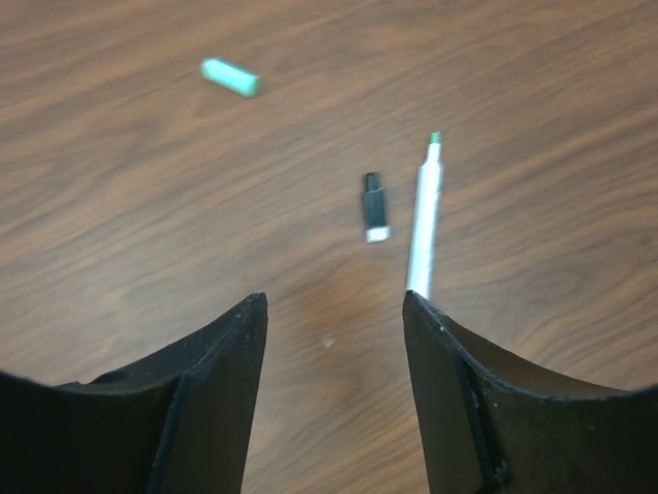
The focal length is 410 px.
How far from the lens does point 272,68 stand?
250 millimetres

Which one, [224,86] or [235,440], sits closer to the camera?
[235,440]

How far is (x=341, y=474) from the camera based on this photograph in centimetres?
25.7

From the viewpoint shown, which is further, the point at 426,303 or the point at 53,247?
the point at 53,247

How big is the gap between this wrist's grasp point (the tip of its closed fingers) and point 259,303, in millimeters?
28

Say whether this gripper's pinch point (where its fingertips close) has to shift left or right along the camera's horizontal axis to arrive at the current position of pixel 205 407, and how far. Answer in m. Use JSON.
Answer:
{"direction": "left", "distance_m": 0.026}

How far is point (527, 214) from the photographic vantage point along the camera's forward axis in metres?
0.252

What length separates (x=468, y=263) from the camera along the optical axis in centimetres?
25.3

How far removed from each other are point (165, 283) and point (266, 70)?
0.484 feet

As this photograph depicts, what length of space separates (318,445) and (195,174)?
0.187 metres

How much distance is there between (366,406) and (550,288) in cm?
13.8

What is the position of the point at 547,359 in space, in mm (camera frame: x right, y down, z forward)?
(134, 68, 255)

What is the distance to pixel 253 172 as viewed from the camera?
25.2 centimetres

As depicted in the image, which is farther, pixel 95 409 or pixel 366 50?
pixel 366 50

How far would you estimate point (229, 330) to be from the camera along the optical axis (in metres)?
0.105

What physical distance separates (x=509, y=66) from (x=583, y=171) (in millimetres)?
80

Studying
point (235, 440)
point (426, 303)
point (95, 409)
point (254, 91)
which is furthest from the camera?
point (254, 91)

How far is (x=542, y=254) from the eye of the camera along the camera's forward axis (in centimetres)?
25.3

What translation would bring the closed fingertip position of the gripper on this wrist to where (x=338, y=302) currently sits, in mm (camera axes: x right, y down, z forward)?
(2, 12, 104)

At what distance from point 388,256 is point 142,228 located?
15.5cm

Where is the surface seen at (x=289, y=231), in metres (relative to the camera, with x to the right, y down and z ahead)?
(-0.030, -0.014, 0.252)

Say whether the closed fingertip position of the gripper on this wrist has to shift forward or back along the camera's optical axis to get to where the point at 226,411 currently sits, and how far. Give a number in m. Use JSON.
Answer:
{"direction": "back", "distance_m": 0.051}

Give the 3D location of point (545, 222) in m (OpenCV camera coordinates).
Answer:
(0.131, -0.019, 0.253)

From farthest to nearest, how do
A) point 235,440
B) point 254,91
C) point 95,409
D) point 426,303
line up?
point 254,91
point 426,303
point 235,440
point 95,409

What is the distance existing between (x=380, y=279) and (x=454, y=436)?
0.560 ft

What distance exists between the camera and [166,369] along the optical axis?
0.079 m

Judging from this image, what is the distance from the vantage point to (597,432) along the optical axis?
0.043 meters
